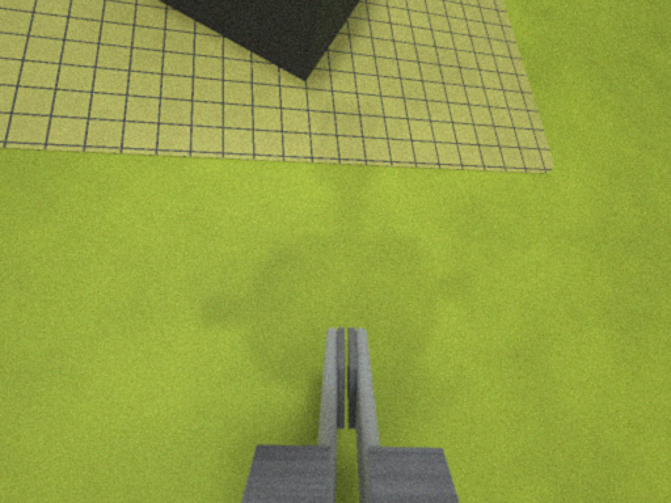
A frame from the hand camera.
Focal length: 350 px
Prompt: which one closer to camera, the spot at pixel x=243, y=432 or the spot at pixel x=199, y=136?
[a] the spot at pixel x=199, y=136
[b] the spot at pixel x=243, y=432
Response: b

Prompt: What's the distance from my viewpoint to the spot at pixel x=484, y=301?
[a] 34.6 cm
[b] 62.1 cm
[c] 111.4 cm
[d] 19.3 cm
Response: d

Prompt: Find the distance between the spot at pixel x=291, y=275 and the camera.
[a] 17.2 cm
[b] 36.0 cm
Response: a

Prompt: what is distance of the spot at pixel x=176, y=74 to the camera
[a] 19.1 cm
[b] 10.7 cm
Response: a

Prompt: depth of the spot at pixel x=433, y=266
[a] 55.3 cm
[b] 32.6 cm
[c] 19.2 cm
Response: c

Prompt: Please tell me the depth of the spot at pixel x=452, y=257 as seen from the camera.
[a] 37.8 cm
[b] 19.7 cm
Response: b

